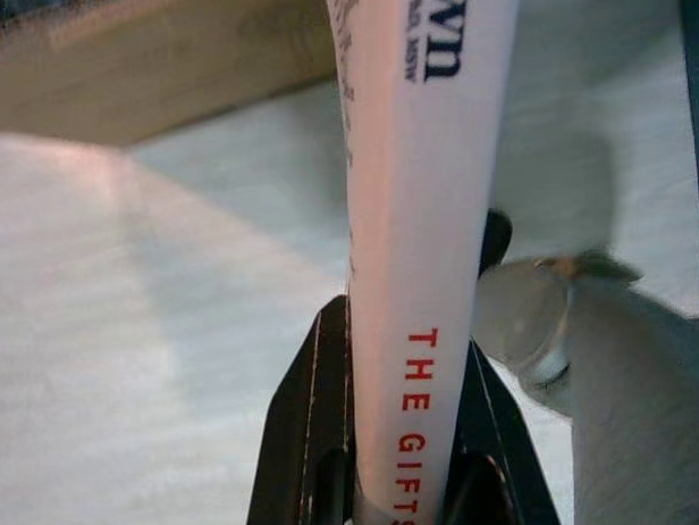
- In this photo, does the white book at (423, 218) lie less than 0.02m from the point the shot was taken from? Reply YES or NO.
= NO.
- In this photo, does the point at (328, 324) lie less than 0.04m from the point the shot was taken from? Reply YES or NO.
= NO.
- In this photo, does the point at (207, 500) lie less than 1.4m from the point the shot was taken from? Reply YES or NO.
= YES.
